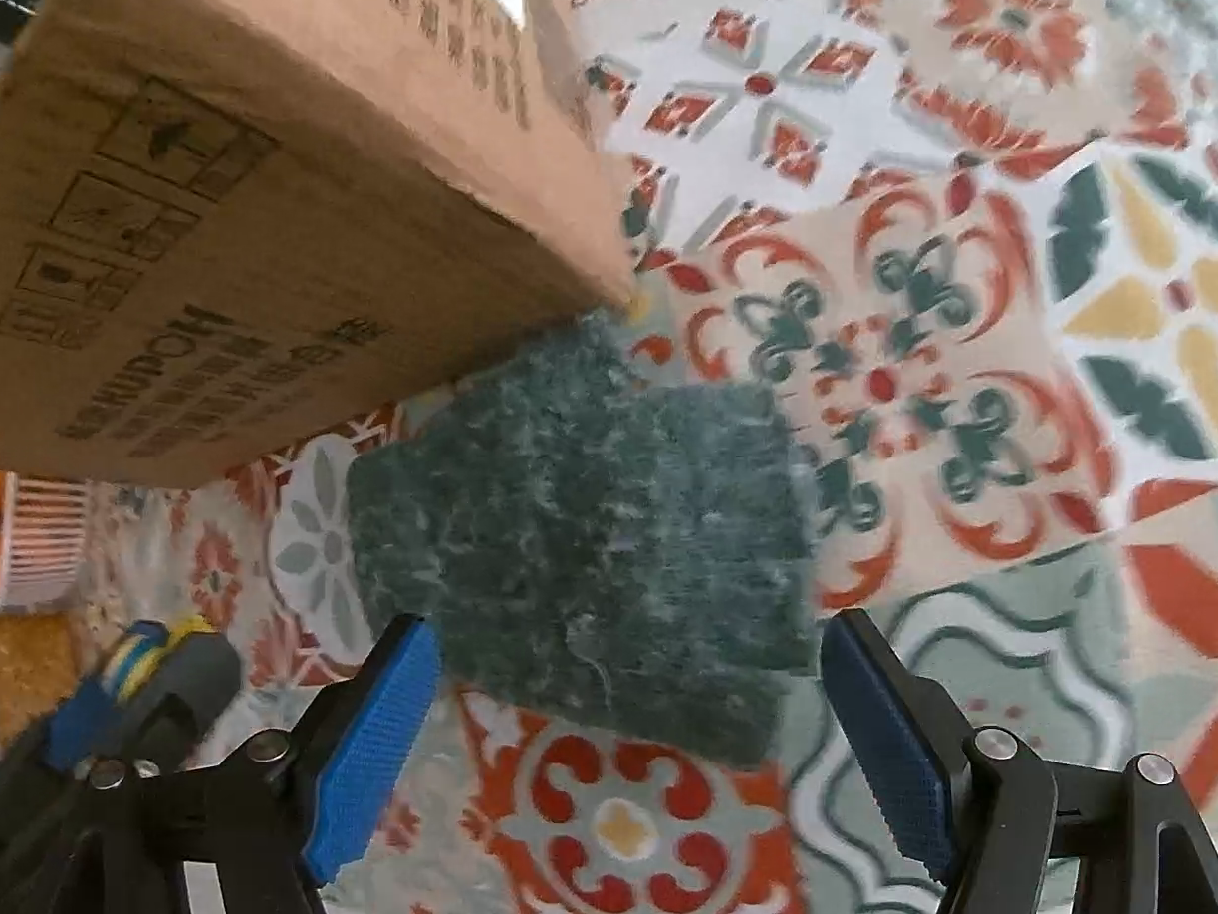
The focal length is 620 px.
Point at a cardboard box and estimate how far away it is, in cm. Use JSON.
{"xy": [281, 167], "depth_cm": 7.3}
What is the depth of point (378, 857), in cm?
18.2
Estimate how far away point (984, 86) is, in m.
0.132
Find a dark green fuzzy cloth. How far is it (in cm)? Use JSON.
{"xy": [603, 550], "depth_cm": 12.7}
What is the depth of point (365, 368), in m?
0.155
